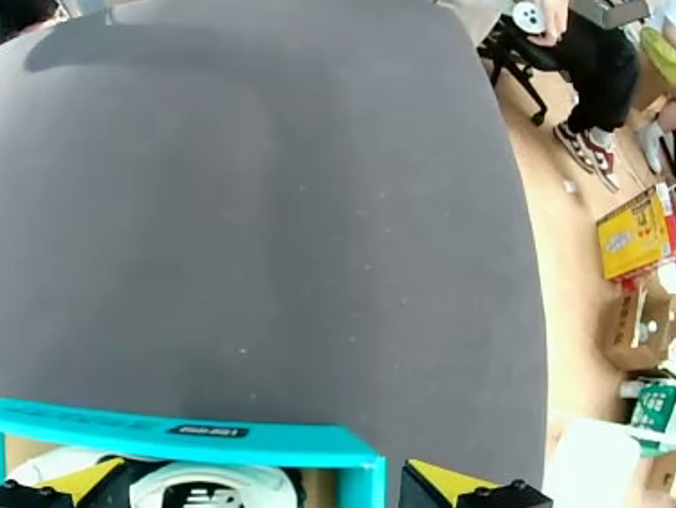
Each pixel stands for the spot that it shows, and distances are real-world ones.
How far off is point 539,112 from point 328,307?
1663mm

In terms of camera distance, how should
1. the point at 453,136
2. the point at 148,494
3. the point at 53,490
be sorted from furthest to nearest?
the point at 453,136 → the point at 148,494 → the point at 53,490

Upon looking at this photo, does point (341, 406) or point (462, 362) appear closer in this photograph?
point (341, 406)

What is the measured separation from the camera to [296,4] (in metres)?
0.504

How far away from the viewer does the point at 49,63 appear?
426 mm

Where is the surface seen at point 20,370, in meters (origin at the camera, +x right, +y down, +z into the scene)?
(-0.331, 0.110, 0.285)

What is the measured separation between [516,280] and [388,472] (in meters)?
0.245

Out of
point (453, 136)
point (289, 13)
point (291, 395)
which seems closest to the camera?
point (291, 395)

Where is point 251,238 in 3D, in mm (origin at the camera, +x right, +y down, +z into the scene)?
(-83, -16, 366)

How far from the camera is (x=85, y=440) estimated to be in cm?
16.4

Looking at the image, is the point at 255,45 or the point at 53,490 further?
the point at 255,45

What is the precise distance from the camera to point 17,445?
0.253 m

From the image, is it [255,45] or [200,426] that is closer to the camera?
[200,426]

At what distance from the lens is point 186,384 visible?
311mm

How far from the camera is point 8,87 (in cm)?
40.7

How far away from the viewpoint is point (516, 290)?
15.41 inches

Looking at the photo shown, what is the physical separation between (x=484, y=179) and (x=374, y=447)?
0.323 meters

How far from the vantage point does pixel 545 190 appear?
1.412 metres

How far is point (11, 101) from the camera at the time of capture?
397mm

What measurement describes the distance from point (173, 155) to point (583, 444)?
3.500ft

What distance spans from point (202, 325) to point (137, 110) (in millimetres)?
286

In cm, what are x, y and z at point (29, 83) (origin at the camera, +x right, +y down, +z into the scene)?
(-45.2, -30.1, 41.1)

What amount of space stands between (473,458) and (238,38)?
22.99 inches
